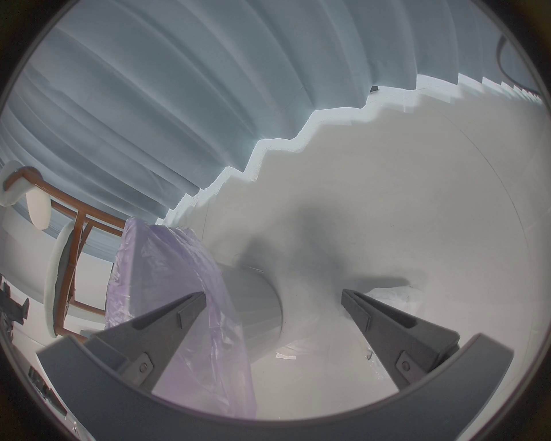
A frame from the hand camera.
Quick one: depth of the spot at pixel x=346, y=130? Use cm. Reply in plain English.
Roughly 33.3 cm.
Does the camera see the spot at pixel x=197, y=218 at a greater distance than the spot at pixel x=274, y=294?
yes
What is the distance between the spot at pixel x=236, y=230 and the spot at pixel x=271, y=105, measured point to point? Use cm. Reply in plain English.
About 33.5 cm.
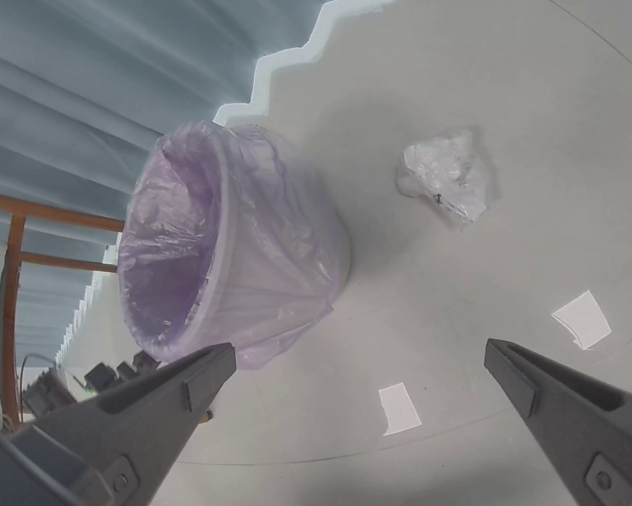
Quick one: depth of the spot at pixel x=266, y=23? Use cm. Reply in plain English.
Roughly 45.0 cm.
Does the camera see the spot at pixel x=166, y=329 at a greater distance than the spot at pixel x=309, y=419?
no
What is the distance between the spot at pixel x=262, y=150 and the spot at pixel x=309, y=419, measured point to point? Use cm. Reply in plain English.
About 40.7 cm.
